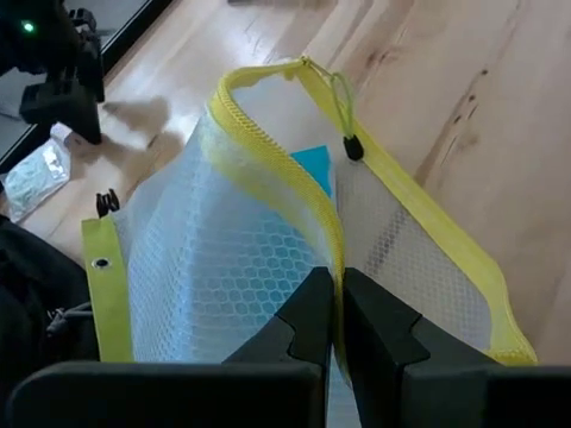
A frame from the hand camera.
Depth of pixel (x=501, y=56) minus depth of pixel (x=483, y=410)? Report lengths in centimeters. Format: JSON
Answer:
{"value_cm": 24.5}
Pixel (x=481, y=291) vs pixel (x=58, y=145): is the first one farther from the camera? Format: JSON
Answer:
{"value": false}
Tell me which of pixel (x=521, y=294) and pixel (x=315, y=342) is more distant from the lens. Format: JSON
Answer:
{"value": "pixel (x=521, y=294)"}
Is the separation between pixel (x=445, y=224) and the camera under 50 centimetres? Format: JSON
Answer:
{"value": true}
